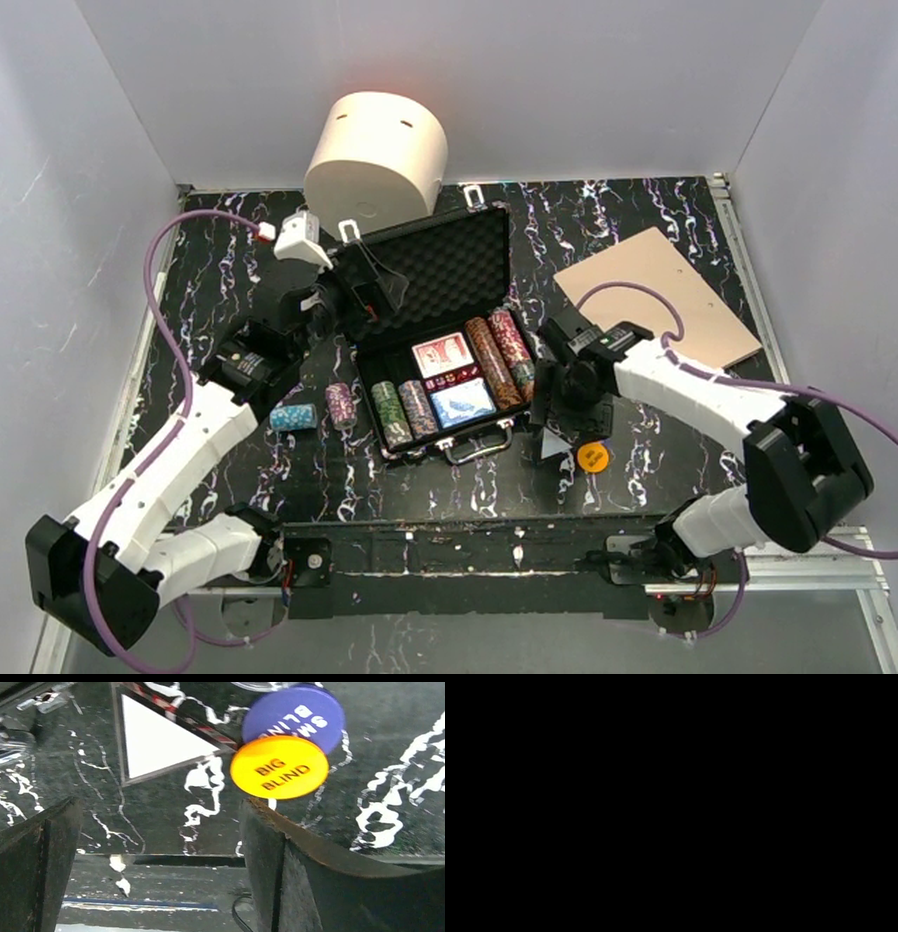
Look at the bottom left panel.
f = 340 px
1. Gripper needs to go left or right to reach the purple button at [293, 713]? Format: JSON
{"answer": "right"}
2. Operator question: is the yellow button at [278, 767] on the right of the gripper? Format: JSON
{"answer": true}
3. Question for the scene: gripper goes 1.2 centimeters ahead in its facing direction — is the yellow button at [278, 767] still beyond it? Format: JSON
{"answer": true}
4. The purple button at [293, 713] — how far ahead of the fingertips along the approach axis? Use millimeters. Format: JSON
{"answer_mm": 36}
